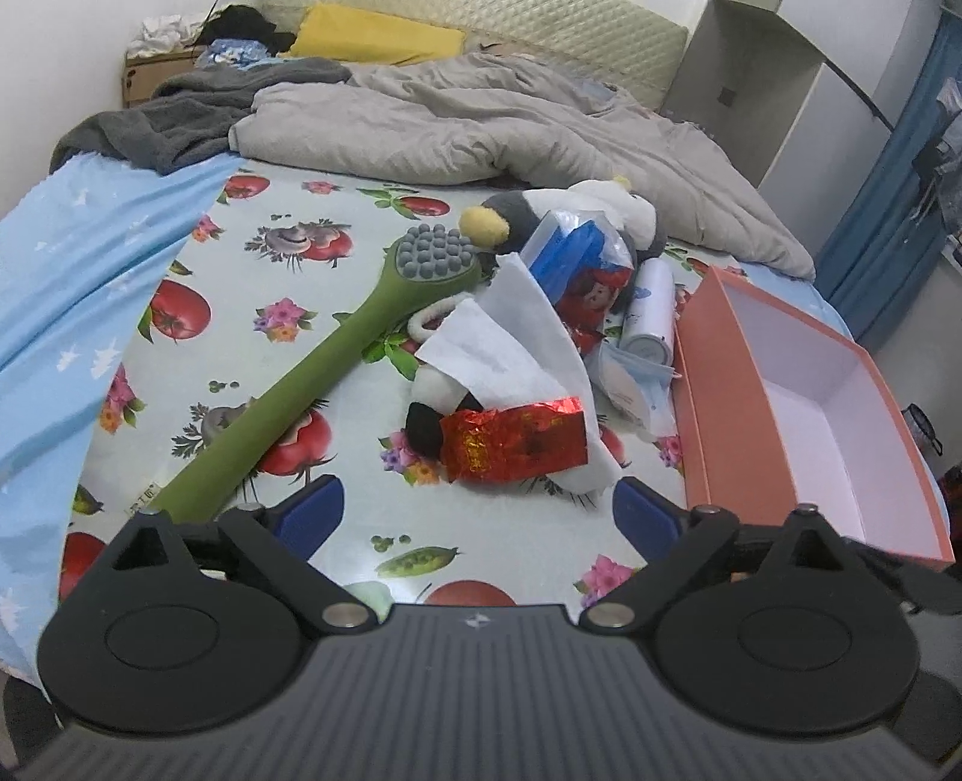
The longest side of the red foil tissue pack near <519, 443> is approximately 103 mm.
The direct distance between the long green massage brush near <428, 264> and the red foil tissue pack near <519, 443> works out to 206 mm.
In camera coordinates, the long green massage brush near <428, 264> has a depth of 424 mm.
From the lens, the red foil tissue pack near <519, 443> is about 311 mm away.
